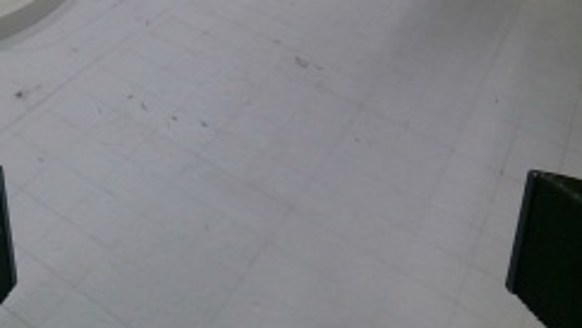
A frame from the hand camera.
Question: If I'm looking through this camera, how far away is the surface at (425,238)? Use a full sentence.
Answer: The surface at (425,238) lies at roughly 0.225 m from the camera.

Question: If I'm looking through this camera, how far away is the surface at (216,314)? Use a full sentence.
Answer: The surface at (216,314) lies at roughly 0.181 m from the camera.

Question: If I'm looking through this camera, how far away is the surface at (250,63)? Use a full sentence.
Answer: The surface at (250,63) lies at roughly 0.278 m from the camera.

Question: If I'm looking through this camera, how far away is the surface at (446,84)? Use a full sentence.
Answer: The surface at (446,84) lies at roughly 0.298 m from the camera.

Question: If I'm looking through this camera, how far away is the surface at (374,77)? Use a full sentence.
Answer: The surface at (374,77) lies at roughly 0.290 m from the camera.

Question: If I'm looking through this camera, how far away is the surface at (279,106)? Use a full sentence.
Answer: The surface at (279,106) lies at roughly 0.259 m from the camera.

